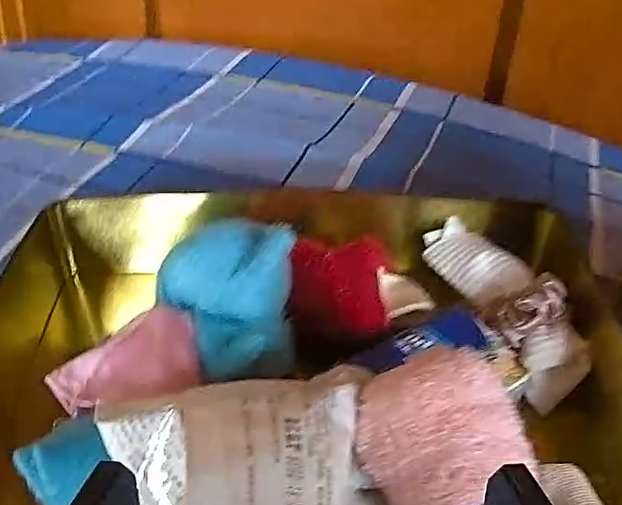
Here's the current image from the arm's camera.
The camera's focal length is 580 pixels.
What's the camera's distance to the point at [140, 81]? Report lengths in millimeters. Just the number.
533
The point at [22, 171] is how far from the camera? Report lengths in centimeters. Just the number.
40.6
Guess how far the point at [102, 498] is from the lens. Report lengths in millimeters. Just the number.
90
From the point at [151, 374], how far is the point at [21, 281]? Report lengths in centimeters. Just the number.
10.8
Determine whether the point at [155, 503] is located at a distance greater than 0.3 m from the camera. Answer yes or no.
no
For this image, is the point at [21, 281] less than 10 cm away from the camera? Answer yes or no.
no
